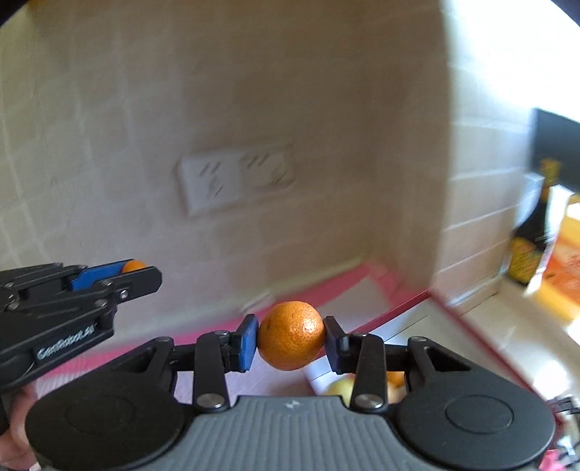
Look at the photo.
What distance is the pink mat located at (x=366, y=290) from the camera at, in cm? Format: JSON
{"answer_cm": 46.1}
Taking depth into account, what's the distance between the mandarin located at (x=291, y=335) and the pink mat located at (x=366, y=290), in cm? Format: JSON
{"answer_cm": 36.9}
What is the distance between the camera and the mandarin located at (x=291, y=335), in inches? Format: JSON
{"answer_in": 4.6}
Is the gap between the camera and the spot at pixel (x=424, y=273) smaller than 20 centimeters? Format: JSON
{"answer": false}
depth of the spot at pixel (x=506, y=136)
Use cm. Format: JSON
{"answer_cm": 27.8}
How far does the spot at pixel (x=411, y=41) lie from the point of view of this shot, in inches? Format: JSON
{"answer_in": 9.3}
